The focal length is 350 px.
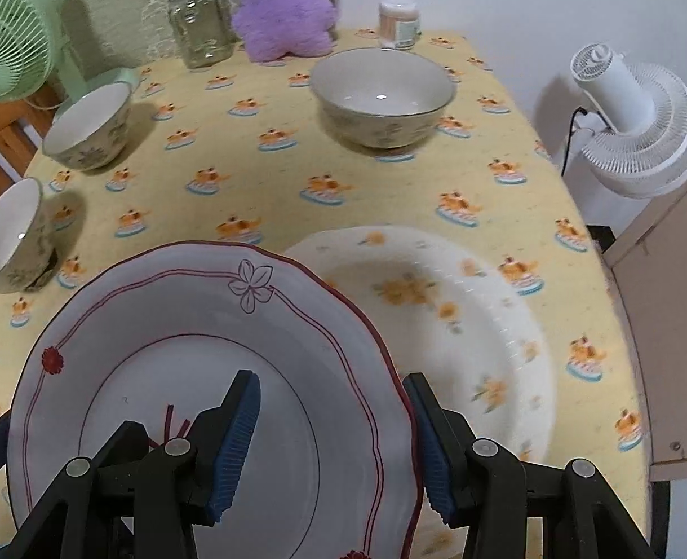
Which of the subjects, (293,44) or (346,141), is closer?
(346,141)

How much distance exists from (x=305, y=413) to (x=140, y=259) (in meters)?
0.09

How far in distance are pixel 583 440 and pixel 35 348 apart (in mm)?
344

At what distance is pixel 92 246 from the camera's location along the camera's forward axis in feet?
0.90

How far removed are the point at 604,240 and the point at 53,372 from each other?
153.9 cm

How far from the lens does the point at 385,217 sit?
279mm

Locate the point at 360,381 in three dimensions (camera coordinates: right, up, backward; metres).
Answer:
(0.006, -0.032, -0.106)

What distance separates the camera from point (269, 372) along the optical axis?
0.425ft

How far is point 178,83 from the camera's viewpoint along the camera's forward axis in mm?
398

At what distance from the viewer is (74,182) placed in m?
0.32

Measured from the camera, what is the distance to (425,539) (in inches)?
5.72

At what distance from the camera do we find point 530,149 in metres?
0.32

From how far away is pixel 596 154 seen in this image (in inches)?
18.83

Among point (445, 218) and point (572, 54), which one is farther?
point (572, 54)

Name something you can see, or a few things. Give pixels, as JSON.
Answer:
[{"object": "white fan", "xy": [635, 132]}]

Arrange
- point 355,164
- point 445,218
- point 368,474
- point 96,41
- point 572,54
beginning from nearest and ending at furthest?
point 368,474
point 445,218
point 355,164
point 96,41
point 572,54

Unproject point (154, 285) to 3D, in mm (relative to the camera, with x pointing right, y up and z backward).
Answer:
(-80, -2, -133)

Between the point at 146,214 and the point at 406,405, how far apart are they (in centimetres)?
29.8
